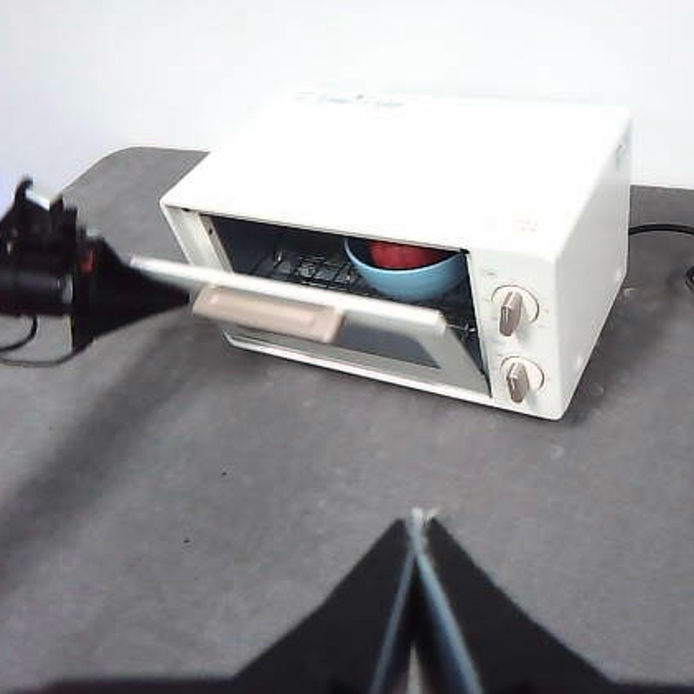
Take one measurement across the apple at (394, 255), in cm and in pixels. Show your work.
Physical size ≈ 5.4 cm
Endpoints: (372, 253), (437, 261)
Size in the image = √((437 − 372)² + (261 − 253)²) = 65 px
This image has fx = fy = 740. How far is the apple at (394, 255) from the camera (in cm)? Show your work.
Distance = focal length × physical size ÷ size in the image = 740 × 5.4 ÷ 65 = 61.5 cm
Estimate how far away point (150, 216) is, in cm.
101.5
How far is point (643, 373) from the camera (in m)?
0.692
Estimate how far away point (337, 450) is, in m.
0.685
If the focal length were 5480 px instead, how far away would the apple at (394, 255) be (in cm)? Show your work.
Distance = focal length × physical size ÷ size in the image = 5480 × 5.4 ÷ 65 = 455.3 cm
